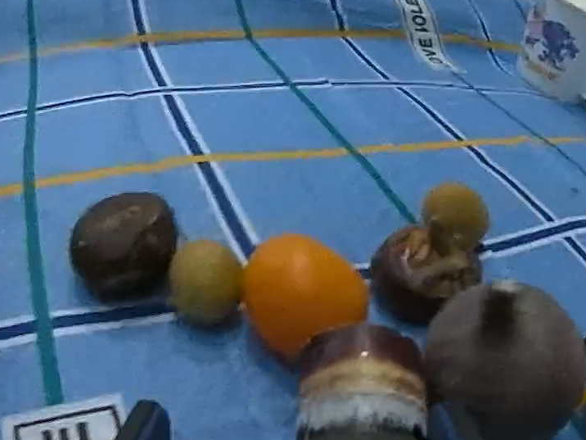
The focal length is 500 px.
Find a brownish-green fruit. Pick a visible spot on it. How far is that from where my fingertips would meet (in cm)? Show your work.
Where the fingertips would meet: at (293, 413), depth ≈ 13.1 cm
Brownish-green fruit: at (206, 274), depth ≈ 14.8 cm
Forward = object depth - fingertip depth = 14.8 - 13.1 = 1.7 cm
Right of the fingertips ≈ -2.6 cm
Down from the fingertips ≈ -3.7 cm
Straight-line distance = √(forward² + right² + down²) = √(1.7² + (-2.6)² + (-3.7)²) = 4.8 cm
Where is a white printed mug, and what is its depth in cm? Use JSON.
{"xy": [579, 38], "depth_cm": 33.3}
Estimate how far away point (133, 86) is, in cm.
26.6
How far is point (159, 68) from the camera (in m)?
0.288
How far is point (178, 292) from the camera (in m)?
0.150
